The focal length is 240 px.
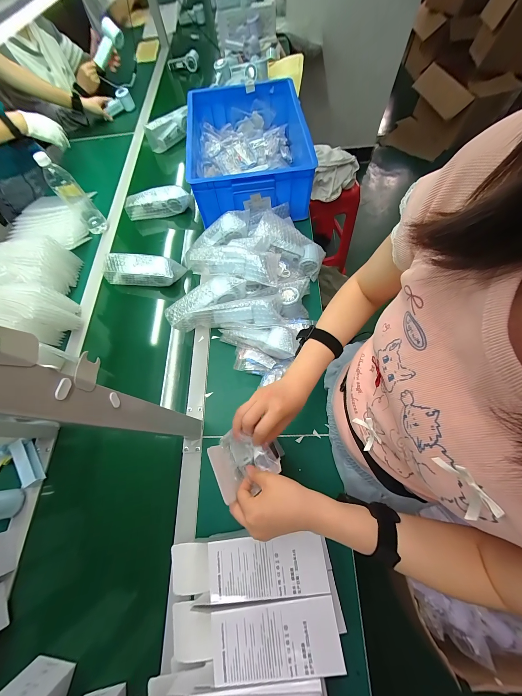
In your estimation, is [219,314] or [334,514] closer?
[334,514]

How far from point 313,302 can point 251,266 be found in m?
0.199

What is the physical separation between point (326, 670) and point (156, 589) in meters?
0.549

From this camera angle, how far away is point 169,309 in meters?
0.583

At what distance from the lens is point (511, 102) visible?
159.9cm

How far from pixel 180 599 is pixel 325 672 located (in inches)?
8.94

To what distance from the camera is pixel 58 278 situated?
659mm

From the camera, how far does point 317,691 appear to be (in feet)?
0.935

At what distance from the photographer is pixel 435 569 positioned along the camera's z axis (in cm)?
25.1

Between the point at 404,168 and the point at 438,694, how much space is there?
10.312 ft

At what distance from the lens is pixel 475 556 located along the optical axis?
9.86 inches

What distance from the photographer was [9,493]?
49.1 cm

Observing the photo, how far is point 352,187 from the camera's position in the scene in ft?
3.492

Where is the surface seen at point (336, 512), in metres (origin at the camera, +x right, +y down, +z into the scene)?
(0.088, 0.192, 0.279)

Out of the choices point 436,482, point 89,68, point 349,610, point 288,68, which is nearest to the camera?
point 436,482

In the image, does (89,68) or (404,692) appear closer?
(89,68)

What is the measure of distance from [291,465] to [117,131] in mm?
1457

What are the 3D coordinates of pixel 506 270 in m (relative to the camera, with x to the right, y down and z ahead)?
(0.150, -0.048, 0.147)

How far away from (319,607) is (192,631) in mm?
206

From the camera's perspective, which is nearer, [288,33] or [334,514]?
[334,514]

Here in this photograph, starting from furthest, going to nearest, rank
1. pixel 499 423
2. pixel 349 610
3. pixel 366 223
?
pixel 366 223 > pixel 349 610 > pixel 499 423

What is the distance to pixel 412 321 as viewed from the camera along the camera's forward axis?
0.216m

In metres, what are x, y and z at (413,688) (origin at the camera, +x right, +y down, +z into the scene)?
(0.690, 1.537, 1.081)
